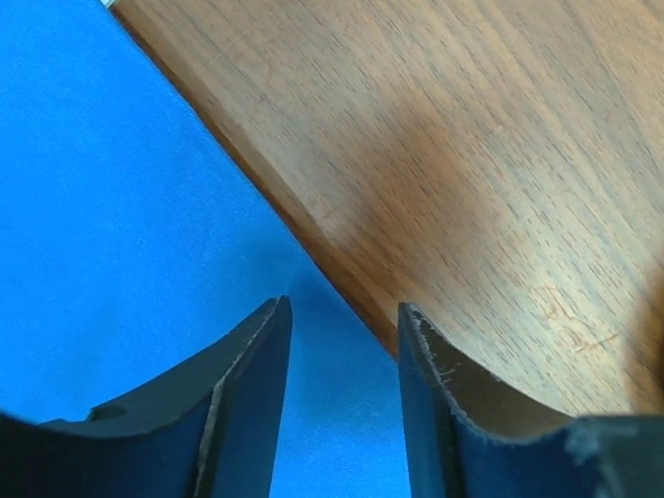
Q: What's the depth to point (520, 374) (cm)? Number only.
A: 16
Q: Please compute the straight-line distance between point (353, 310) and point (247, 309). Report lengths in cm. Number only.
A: 3
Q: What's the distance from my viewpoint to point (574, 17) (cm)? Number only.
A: 14
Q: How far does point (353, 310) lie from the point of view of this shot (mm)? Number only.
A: 165
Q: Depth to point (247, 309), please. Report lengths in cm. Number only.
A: 17
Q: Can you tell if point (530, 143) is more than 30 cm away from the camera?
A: No
